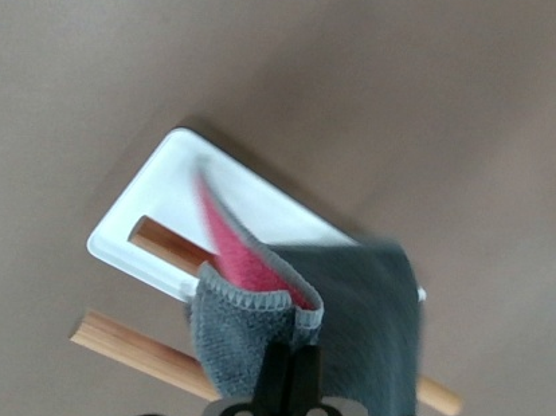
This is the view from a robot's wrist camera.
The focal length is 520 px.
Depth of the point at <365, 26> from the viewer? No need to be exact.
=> It's roughly 33 centimetres from the lens.
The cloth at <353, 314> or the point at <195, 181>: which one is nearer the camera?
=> That's the cloth at <353, 314>.
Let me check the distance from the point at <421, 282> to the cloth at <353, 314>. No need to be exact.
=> approx 25 centimetres
